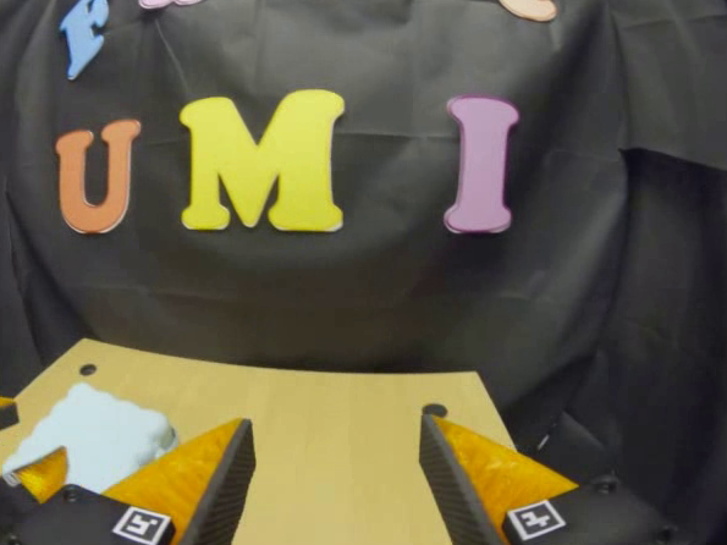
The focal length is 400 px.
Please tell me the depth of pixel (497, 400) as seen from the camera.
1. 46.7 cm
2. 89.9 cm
2.

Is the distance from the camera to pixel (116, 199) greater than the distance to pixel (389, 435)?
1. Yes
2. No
1.

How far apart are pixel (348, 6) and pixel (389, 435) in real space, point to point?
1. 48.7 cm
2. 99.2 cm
2.

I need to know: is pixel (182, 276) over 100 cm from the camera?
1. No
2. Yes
1.

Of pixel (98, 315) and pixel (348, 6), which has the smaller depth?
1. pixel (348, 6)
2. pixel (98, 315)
1.

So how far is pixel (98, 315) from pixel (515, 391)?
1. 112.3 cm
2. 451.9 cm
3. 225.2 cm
1.

